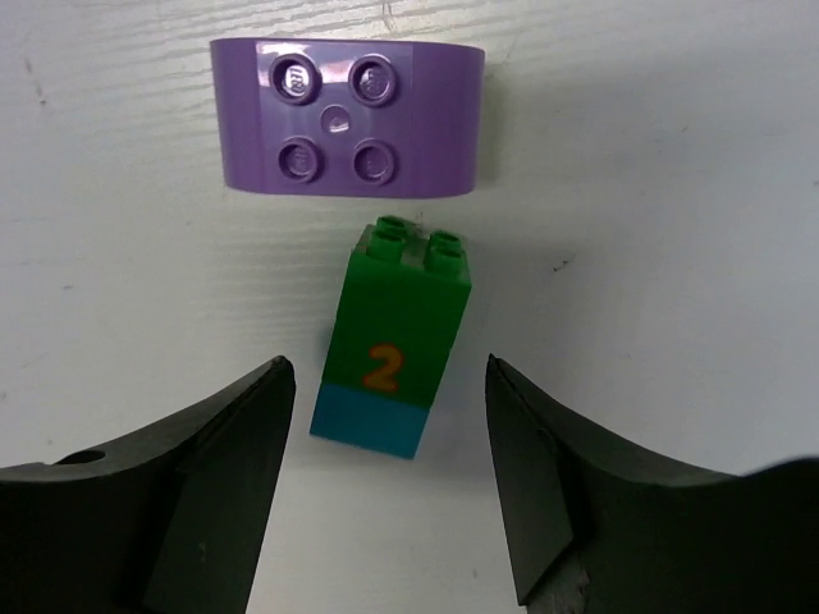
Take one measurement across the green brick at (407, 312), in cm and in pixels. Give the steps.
Physical size ≈ 3.2 cm
Edges: (342, 294), (457, 327)
Apparent size = √((457 - 342)² + (327 - 294)²) = 120 px
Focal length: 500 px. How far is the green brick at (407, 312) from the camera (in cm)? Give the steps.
Distance = focal length × physical size / apparent size = 500 × 3.2 / 120 = 13.3 cm
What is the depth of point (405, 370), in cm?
13.9
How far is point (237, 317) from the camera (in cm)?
17.0
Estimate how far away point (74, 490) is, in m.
0.053
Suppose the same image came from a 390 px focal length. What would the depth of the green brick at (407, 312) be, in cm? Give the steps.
Distance = focal length × physical size / apparent size = 390 × 3.2 / 120 = 10.4 cm
